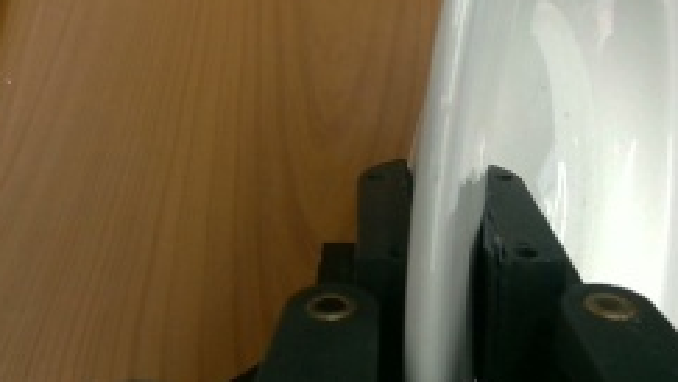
Seen from the camera, the tray at (179, 93) lies further off than the plate at (587, 79) by about 4.7 cm.
Seen from the camera, the spot at (272, 9) lies further off than the spot at (29, 118) by about 4.0 cm.
Seen from the camera, the spot at (347, 202) lies further off than the spot at (6, 151) by about 3.5 cm.
The range from the camera to the spot at (241, 107) is 22.6 cm.
The picture puts the spot at (182, 266) at a depth of 20.5 cm.
The camera's distance to the spot at (62, 154) comes out to 20.2 cm.
